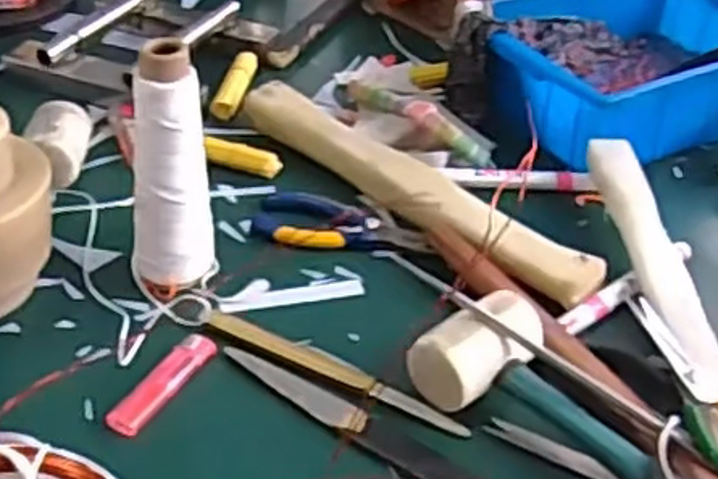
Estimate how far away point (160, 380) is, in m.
0.570
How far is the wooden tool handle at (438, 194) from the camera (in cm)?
74.1
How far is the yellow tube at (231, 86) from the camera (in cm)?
89.2
